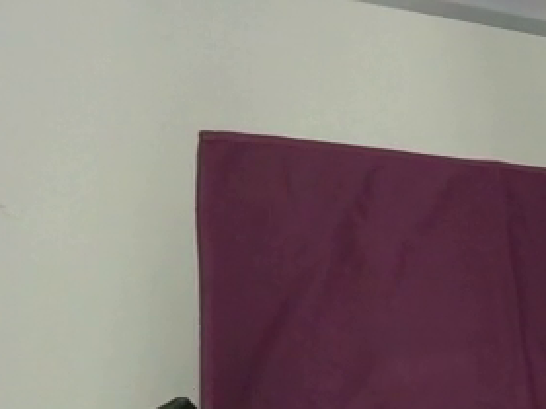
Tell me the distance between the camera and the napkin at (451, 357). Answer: 554 mm.
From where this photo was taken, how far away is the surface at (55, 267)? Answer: 528 mm.
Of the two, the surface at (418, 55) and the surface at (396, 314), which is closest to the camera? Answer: The surface at (396, 314).
